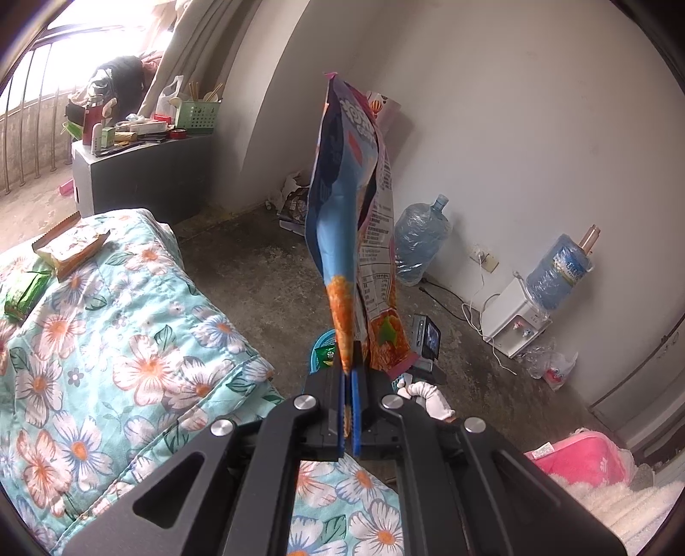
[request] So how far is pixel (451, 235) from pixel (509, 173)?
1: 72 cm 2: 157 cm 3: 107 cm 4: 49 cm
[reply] 4
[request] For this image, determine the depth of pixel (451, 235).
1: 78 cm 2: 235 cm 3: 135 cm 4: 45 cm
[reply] 3
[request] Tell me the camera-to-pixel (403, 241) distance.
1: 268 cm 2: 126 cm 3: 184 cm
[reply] 2
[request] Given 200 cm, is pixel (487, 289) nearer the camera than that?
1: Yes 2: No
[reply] 1
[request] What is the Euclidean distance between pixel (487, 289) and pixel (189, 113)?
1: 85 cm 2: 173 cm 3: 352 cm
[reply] 2
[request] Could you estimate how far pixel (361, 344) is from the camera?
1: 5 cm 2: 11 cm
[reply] 2
